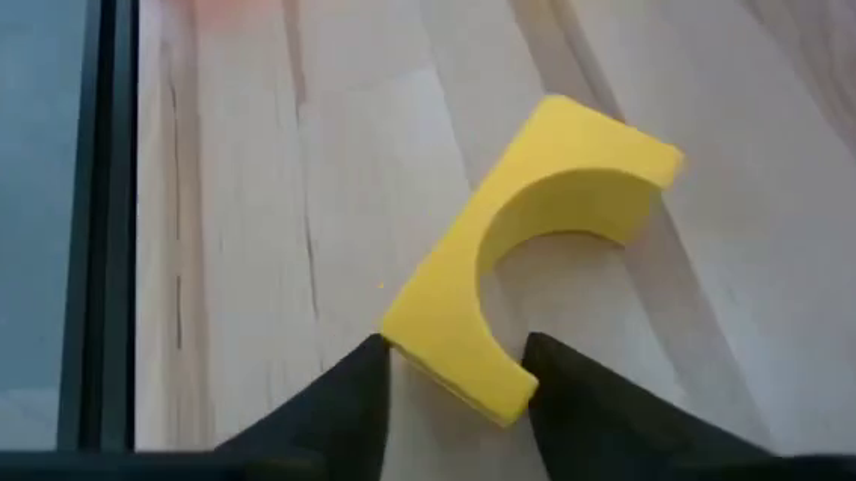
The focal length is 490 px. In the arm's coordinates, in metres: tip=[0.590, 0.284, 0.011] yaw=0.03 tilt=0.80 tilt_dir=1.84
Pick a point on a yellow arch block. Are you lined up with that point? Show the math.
Yellow arch block: pixel (471, 248)
Going straight down, the gripper lands at: (460, 355)
Gap right in the picture ≈ 0.007 m
Gap up in the picture ≈ 0.012 m
Picture right, in the arm's axes = (cos(yaw), sin(yaw)) = (cos(0.03), sin(0.03)) = (1.000, 0.030)
Picture up, in the arm's axes = (-sin(yaw), cos(yaw)) = (-0.030, 1.000)
Move = gap right · picture right + gap up · picture up = 0.007 · (1.000, 0.030) + 0.012 · (-0.030, 1.000) = (0.007, 0.012) m
Goal = tip + move = (0.590, 0.284) + (0.007, 0.012) = (0.597, 0.296) m
Length of the move = √(0.007² + 0.012²) = 0.014 m
Lined up (within 0.02 m)? 0.014 < 0.02, so yes
